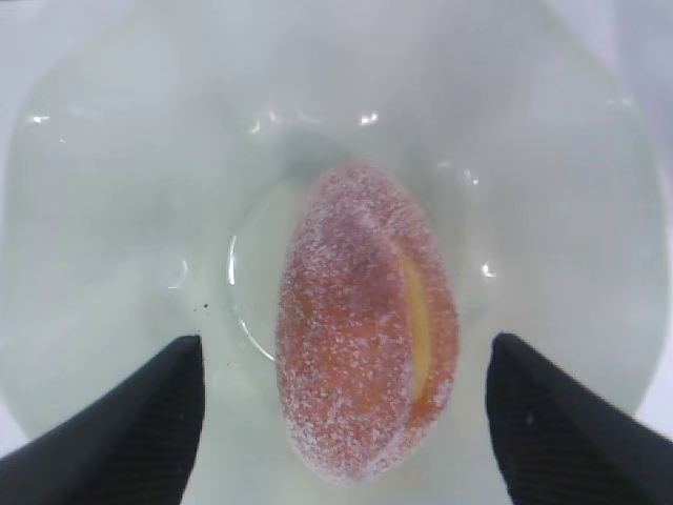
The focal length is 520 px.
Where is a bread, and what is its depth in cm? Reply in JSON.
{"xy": [363, 315], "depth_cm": 16.3}
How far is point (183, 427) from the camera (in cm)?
10.5
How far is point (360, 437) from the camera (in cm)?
17.2
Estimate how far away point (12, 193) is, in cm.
20.8
